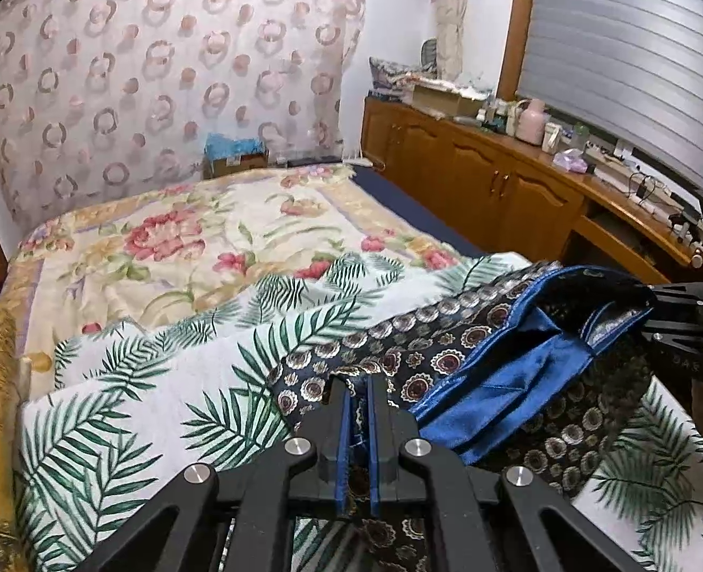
> Is a wooden cabinet in the frame? (yes/no)
yes
> Checking: how far is the floral bedspread near (184, 244) from my camera right now, in meters? Tell me briefly. Not visible? Then just say "n/a".
Looks like 0.78 metres.
> Give the depth of pixel (536, 318) relative to the camera. (in meters) Tell me briefly.
Estimated at 0.15 metres.
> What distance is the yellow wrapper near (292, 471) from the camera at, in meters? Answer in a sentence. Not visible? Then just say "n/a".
n/a
